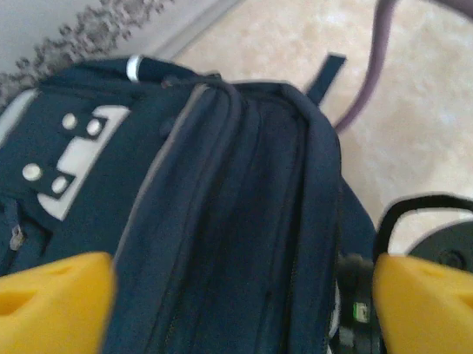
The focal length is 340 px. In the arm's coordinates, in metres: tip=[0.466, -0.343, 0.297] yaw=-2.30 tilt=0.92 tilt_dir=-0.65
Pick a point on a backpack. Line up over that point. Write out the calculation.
Backpack: at (231, 225)
Spot straight below the gripper: (271, 306)
Offset right in the picture: about -0.016 m
Offset up in the picture: about 0.034 m
Picture right, in the arm's axes = (cos(yaw), sin(yaw)) = (cos(-2.30), sin(-2.30)) = (-0.666, -0.746)
Picture up, in the arm's axes = (-sin(yaw), cos(yaw)) = (0.746, -0.666)
Move = offset right * picture right + offset up * picture up = -0.016 * (-0.666, -0.746) + 0.034 * (0.746, -0.666) = (0.036, -0.011) m
Goal = tip + move = (0.466, -0.343) + (0.036, -0.011) = (0.502, -0.354) m
Length of the move = sqrt(0.036^2 + (-0.011)^2) = 0.038 m
Lined up already (within 0.02 m)? 0.038 >= 0.02, so no
